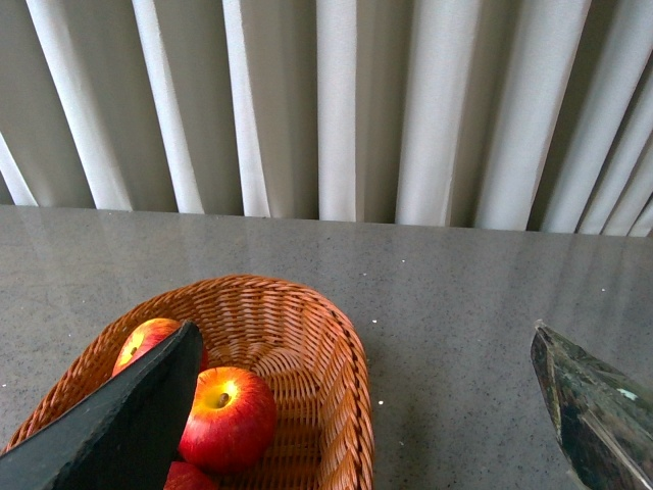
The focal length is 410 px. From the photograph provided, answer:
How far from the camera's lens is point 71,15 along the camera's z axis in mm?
558

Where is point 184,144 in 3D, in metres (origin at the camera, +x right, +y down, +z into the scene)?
(-0.221, -0.167, 0.633)

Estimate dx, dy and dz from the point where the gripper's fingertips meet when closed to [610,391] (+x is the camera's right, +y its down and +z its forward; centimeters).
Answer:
(4.3, 0.4, -2.9)

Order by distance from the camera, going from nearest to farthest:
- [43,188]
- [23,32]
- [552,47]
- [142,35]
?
[552,47]
[142,35]
[23,32]
[43,188]

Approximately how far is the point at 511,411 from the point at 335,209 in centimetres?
40.7

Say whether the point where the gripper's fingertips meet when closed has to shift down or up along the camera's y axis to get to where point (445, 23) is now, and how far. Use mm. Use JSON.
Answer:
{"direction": "up", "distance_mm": 305}

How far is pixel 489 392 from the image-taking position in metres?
0.381

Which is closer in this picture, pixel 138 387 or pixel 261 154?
pixel 138 387

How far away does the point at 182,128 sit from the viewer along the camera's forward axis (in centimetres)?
61.8

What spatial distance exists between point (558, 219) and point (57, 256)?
2.576ft

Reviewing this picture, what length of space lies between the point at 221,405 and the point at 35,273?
0.456m

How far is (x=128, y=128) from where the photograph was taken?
0.670 m

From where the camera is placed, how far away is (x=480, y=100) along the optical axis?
0.579 metres

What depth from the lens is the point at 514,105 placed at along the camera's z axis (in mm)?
566

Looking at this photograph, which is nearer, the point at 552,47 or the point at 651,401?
the point at 651,401

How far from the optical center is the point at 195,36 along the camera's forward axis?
0.577 m

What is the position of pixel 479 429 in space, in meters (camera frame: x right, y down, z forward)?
(0.132, 0.153, 0.348)

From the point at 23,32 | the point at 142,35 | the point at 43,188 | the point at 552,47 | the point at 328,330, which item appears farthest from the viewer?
the point at 43,188

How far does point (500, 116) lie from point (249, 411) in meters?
0.535

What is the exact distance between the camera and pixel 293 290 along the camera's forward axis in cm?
40.4

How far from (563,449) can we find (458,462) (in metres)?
0.273

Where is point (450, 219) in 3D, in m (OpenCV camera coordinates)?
(0.206, -0.052, 0.672)

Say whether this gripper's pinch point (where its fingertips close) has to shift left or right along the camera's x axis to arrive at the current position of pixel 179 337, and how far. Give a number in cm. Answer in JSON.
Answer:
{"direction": "left", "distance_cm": 4.1}

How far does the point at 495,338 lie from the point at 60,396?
1.351 ft

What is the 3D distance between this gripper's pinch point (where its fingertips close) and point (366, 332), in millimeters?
361

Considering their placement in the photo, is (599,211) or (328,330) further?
(599,211)

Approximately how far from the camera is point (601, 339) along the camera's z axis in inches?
17.41
